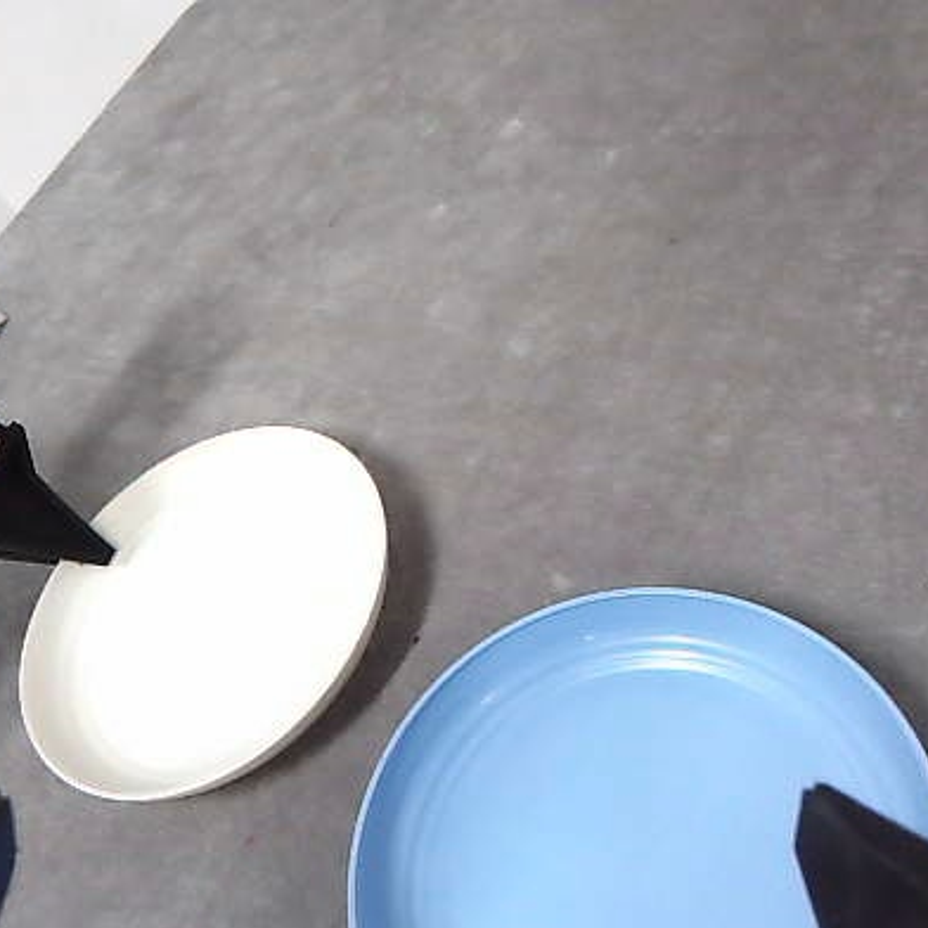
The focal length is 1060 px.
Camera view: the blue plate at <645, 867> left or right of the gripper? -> right
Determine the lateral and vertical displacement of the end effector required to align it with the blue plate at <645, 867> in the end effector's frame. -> 3.2 in to the right / 6.2 in down
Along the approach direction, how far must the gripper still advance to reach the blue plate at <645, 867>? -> 7.8 in
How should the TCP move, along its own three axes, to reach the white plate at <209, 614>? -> 3.8 in to the left / 5.5 in down / 14.6 in forward
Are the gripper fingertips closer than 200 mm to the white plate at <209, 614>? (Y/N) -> N
